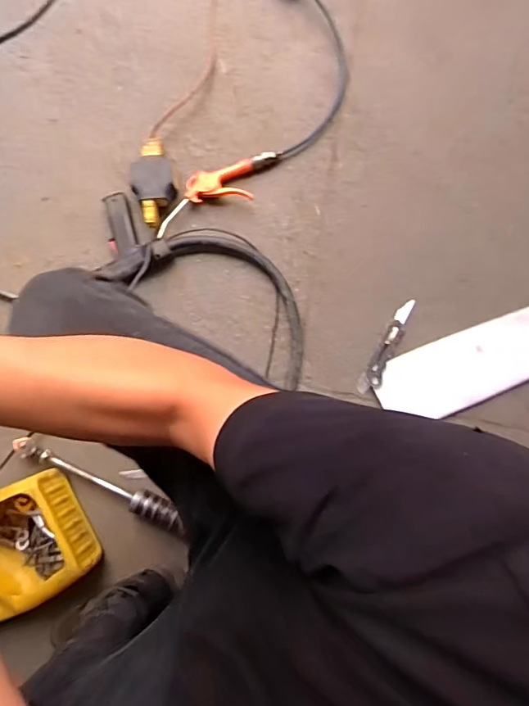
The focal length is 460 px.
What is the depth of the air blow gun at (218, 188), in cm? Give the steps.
Opposite edges: (155, 238), (279, 154)
Actual size across the view ≈ 29.0 cm
Size in the image = √((279 − 155)² + (238 − 154)²) = 150 px
Distance = focal length × actual size ÷ size in the image = 460 × 29.0 ÷ 150 = 88.9 cm
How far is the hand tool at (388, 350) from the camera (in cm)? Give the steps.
Opposite edges: (413, 299), (363, 393)
Actual size across the view ≈ 20.1 cm
Size in the image = √((413 − 363)² + (393 − 299)²) = 106 px
Distance = focal length × actual size ÷ size in the image = 460 × 20.1 ÷ 106 = 87.2 cm
